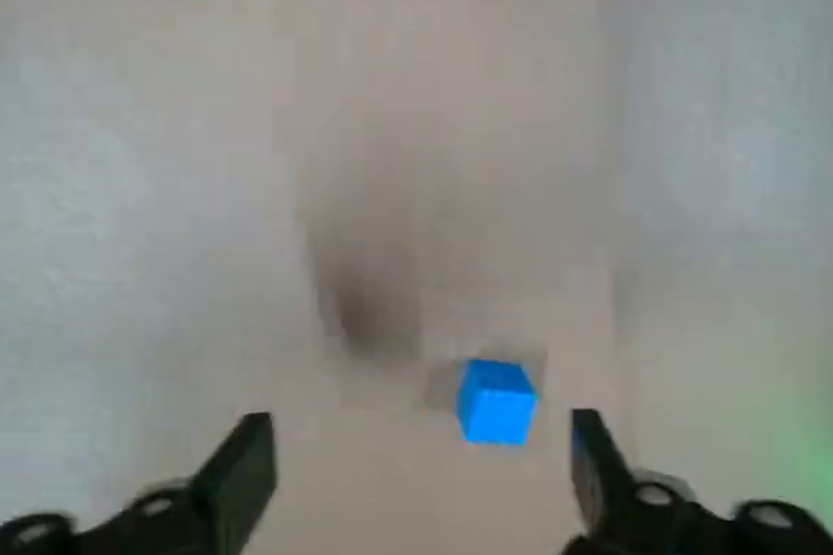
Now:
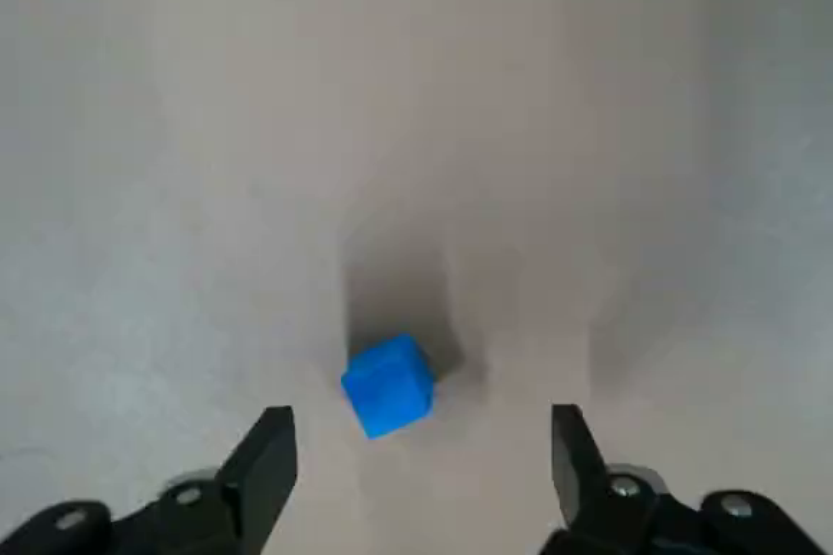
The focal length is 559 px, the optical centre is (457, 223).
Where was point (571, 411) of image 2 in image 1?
on the gripper
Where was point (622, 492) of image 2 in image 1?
on the gripper
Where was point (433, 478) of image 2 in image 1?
out of view
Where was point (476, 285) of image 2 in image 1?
out of view
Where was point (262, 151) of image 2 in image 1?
out of view
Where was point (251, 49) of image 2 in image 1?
out of view
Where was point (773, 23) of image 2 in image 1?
out of view
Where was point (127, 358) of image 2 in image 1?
out of view
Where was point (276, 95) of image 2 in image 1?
out of view
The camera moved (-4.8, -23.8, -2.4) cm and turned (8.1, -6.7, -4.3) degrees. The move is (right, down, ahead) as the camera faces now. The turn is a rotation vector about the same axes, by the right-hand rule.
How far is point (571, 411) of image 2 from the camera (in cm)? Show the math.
In image 1: it moves with the camera, so can't triangulate
Depth ≈ 13.5 cm
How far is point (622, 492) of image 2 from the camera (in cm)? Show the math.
In image 1: it moves with the camera, so can't triangulate
Depth ≈ 9.9 cm
